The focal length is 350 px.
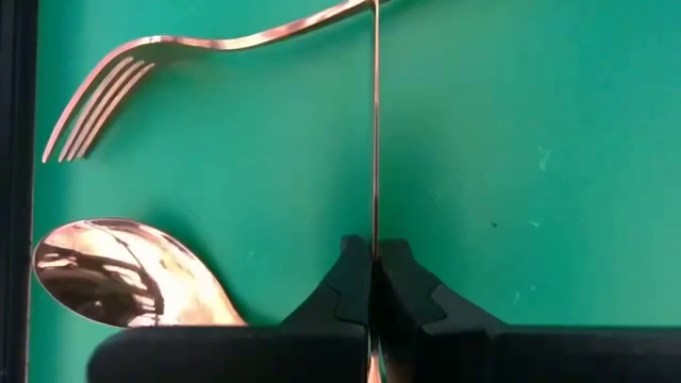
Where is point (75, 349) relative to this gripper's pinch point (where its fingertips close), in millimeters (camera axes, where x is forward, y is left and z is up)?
(4, 99, -32)

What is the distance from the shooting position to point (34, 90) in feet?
0.34

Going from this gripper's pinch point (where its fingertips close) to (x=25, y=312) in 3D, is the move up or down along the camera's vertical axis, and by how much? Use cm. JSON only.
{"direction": "down", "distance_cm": 2.0}

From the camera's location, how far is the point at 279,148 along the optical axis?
0.319ft

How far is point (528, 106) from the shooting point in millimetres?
91

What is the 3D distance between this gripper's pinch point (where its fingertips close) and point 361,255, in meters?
0.02

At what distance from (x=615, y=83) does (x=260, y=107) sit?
94 millimetres

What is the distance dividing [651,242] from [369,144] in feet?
0.26

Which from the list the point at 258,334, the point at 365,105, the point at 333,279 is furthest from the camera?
the point at 365,105

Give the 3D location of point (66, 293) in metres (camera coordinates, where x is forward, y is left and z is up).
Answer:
(0.097, 0.079, -0.028)

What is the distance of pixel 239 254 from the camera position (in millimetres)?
102

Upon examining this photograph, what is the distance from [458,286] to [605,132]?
0.185ft

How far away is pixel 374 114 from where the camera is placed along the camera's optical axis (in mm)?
95

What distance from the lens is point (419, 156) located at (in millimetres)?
95

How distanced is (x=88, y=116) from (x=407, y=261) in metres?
0.10

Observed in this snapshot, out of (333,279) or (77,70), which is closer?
(333,279)

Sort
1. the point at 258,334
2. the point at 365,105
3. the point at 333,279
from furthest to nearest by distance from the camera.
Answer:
1. the point at 365,105
2. the point at 333,279
3. the point at 258,334

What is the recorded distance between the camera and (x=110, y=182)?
10.4 cm

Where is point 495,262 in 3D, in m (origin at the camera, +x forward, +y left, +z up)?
(0.095, -0.042, -0.019)

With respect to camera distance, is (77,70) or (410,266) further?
(77,70)

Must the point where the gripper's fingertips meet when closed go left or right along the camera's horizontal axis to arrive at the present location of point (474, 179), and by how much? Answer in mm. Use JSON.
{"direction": "right", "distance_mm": 25}

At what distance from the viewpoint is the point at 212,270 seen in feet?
0.34

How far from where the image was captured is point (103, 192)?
0.341 ft

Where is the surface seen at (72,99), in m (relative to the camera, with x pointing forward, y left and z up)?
(0.102, 0.081, 0.029)

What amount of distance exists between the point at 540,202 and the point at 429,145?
3.4 cm

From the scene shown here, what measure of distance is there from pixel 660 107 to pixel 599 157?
1.9 centimetres
